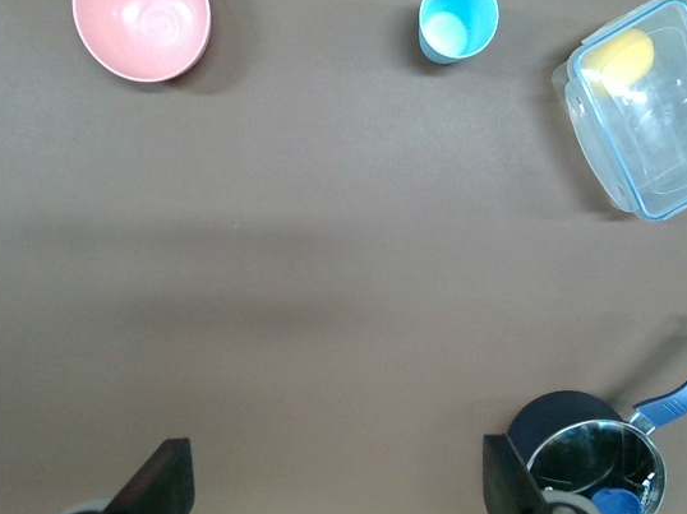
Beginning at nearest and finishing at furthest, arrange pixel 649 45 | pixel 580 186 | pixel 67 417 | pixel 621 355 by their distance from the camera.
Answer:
pixel 649 45
pixel 580 186
pixel 621 355
pixel 67 417

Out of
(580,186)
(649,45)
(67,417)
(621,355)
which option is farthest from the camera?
(67,417)

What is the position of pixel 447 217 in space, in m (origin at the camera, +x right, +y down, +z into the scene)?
(0.124, -0.047, 0.582)

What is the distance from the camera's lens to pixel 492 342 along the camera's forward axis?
60.9 cm

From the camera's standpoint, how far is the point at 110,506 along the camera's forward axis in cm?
11.9

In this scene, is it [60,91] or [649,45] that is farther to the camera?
[60,91]

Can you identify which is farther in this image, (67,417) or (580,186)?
(67,417)

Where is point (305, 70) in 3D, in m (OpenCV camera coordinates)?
(-0.042, -0.209, 0.558)

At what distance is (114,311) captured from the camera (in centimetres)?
61.7

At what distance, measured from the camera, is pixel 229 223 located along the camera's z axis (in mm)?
592

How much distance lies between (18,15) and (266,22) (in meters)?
0.268

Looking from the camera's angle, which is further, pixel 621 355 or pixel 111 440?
pixel 111 440

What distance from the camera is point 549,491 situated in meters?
0.581

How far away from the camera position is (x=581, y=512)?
4.03 inches

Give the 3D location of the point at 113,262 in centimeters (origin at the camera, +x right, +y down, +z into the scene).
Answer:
(-27.5, 0.6, 60.5)

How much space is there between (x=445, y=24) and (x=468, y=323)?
347 millimetres

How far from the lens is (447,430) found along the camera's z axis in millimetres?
633

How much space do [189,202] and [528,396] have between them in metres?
0.484

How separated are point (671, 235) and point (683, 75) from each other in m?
0.189

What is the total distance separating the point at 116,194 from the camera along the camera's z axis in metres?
0.590

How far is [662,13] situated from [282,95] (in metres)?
0.400

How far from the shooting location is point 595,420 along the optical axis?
0.536 meters

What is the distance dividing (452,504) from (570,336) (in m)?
0.277
